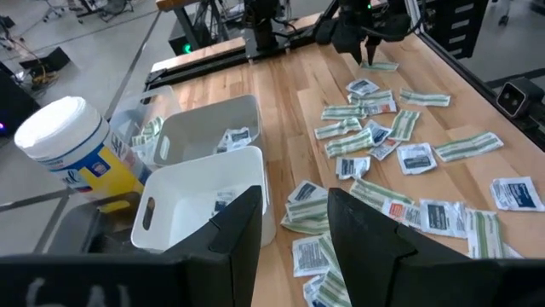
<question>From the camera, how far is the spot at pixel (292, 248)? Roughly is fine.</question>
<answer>Roughly 39 cm.</answer>
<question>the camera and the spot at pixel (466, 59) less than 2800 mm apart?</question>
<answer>yes</answer>
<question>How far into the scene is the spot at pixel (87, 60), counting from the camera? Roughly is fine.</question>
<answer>361 cm or so.</answer>
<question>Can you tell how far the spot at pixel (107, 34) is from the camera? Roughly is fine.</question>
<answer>About 414 cm.</answer>
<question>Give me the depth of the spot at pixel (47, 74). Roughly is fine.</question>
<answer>Depth: 356 cm.</answer>
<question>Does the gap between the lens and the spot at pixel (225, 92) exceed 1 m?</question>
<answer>no</answer>
